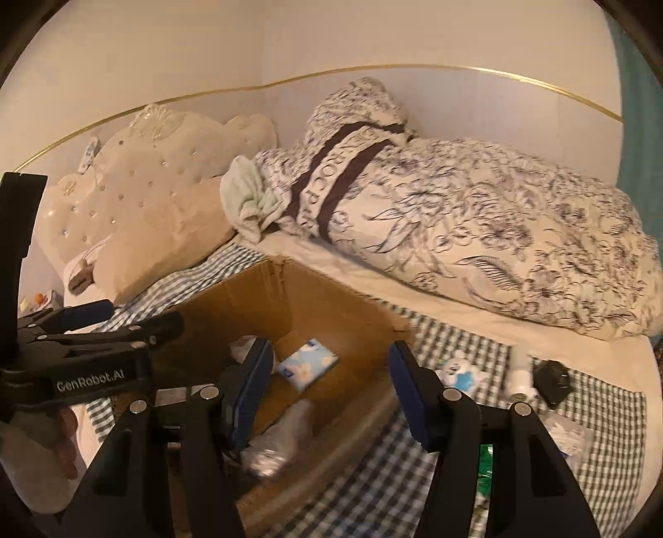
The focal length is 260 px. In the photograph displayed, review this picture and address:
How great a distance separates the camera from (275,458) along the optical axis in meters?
0.163

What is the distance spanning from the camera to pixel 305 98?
1.261m

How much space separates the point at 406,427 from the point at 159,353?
1.081 ft

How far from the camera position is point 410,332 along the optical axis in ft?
0.730

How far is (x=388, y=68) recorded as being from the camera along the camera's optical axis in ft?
2.940

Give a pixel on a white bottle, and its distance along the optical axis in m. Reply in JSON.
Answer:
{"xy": [519, 372], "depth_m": 0.276}

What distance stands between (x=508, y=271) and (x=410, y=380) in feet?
1.324

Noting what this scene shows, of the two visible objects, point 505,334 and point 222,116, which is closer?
point 505,334

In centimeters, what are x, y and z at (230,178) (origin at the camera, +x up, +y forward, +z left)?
(31.4, 72.2, 31.7)

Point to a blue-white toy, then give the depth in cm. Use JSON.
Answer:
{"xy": [458, 372], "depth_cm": 29.8}

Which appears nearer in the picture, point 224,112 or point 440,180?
point 440,180

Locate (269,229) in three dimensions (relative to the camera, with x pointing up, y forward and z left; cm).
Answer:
(15.3, 78.4, 19.4)

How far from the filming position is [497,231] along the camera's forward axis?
392 millimetres

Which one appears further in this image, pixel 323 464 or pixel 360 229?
pixel 360 229

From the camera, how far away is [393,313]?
0.240 m

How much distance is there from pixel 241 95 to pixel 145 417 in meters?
1.838

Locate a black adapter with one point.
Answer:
(551, 380)

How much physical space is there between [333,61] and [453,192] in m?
1.187

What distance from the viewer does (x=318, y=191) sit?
528 millimetres

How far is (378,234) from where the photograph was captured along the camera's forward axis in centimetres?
47.0
